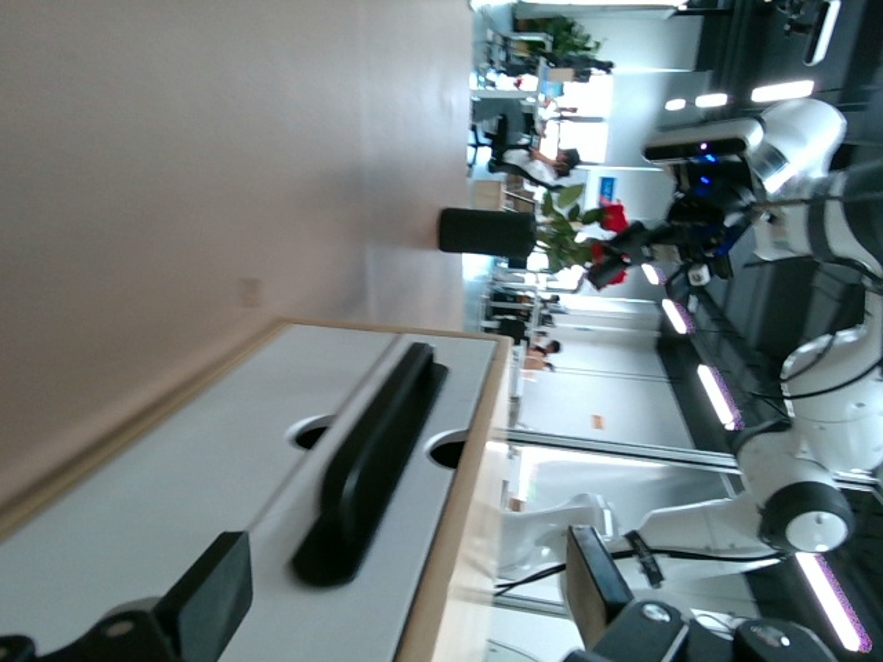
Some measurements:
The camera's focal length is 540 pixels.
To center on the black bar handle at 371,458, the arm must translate left.
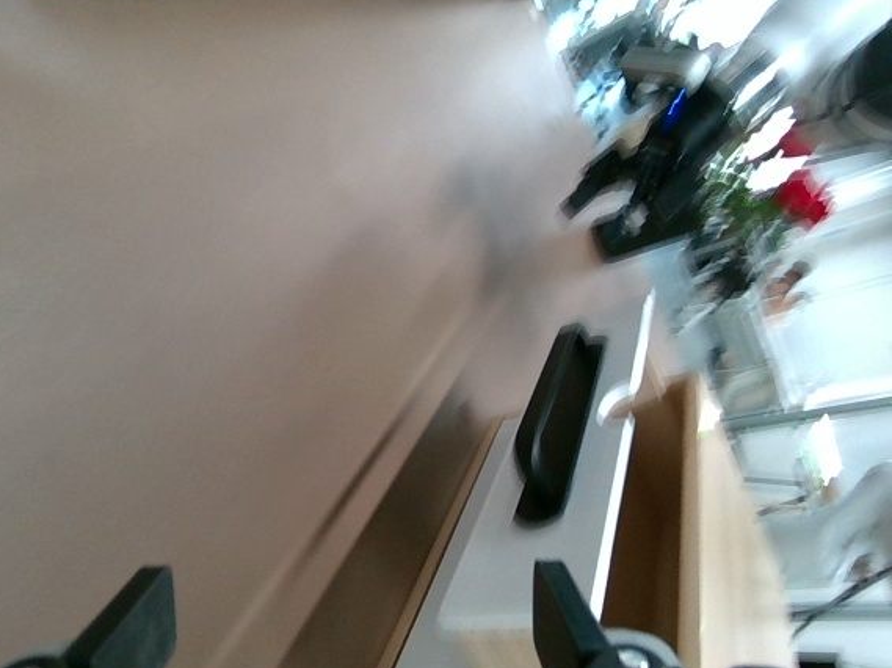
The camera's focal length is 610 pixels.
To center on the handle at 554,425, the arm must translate right.
